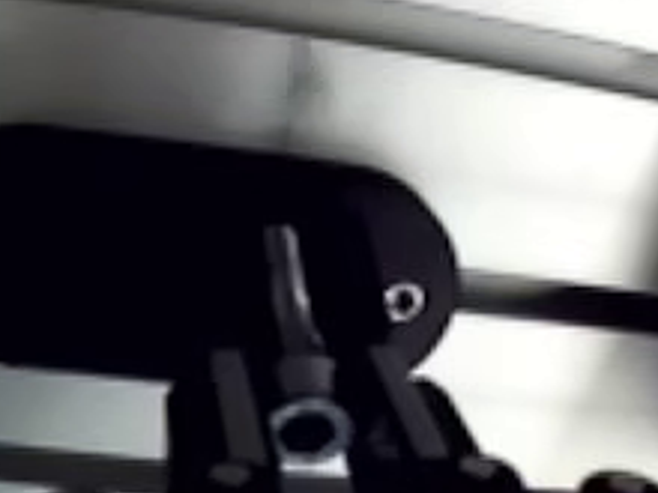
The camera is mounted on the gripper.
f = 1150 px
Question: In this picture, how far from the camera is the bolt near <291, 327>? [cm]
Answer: 18.2 cm

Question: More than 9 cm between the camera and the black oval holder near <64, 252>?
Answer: yes

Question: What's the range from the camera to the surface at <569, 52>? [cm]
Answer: 22.5 cm

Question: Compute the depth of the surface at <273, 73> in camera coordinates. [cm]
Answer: 20.8 cm

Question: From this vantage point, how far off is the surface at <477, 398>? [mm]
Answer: 243 mm

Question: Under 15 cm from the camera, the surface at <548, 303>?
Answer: no

